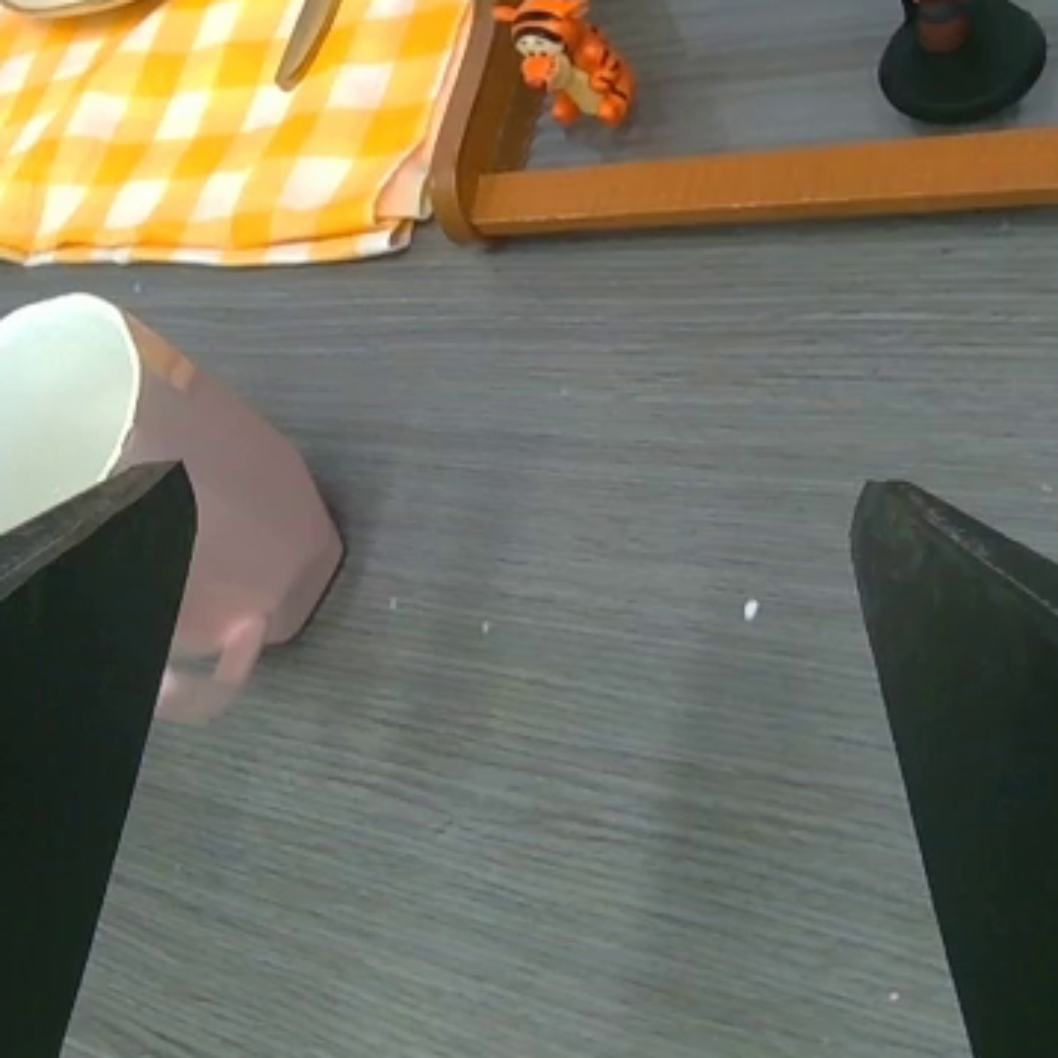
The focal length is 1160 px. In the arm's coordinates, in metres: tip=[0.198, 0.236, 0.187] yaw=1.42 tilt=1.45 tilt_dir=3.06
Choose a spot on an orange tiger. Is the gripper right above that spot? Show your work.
Orange tiger: at (565, 63)
Spot straight below the gripper: (843, 787)
Gap right in the picture: about -0.045 m
Gap up in the picture: about 0.213 m
Picture right, in the arm's axes = (cos(yaw), sin(yaw)) = (cos(1.42), sin(1.42)) = (0.150, 0.989)
Picture up, in the arm's axes = (-sin(yaw), cos(yaw)) = (-0.989, 0.150)
Move = gap right * picture right + gap up * picture up = -0.045 * (0.150, 0.989) + 0.213 * (-0.989, 0.150) = (-0.217, -0.013) m
Target = tip + move = (0.198, 0.236) + (-0.217, -0.013) = (-0.019, 0.223) m
Distance to move = sqrt((-0.217)^2 + (-0.013)^2) = 0.217 m
Lined up (within 0.02 m)? 0.217 >= 0.02, so no
